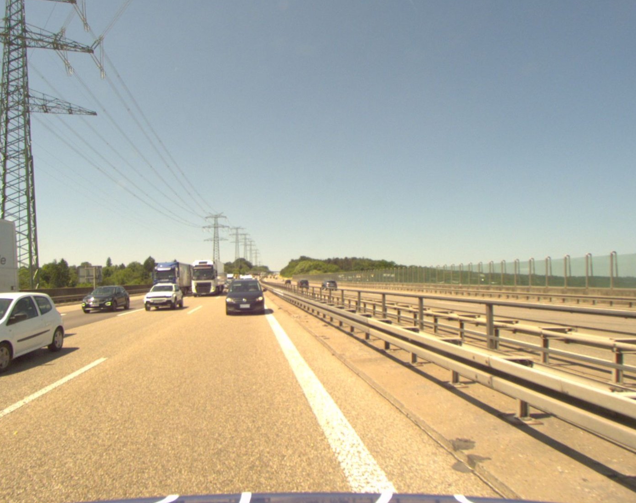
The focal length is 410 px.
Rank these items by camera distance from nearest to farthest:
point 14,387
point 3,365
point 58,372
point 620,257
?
1. point 14,387
2. point 3,365
3. point 58,372
4. point 620,257

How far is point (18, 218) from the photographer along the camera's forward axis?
221ft

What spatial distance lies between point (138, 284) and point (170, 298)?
39203 mm

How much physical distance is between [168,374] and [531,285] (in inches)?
1496

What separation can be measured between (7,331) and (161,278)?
37.5 meters

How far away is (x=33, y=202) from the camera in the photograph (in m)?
68.9

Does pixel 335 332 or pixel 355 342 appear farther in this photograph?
pixel 335 332

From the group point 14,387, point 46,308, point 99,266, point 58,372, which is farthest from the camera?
point 99,266

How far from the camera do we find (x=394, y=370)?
7105mm

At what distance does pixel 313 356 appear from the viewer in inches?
342

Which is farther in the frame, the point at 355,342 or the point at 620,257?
the point at 620,257

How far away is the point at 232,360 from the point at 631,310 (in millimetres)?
27677

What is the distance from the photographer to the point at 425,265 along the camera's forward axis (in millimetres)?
61082

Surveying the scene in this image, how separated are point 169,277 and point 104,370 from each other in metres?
37.6

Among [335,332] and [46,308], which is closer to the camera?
[46,308]

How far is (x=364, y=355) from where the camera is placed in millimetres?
8471

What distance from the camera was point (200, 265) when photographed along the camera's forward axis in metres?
42.2

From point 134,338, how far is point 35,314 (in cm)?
397

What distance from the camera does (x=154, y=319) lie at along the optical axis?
17.4 m

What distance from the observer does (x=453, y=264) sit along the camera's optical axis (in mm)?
53203

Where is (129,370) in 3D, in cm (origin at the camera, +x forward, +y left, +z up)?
(740, 371, -230)

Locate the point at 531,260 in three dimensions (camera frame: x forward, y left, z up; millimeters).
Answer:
(39294, -17556, -984)

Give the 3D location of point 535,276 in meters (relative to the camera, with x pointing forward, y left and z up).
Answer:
(39.23, -17.93, -2.30)
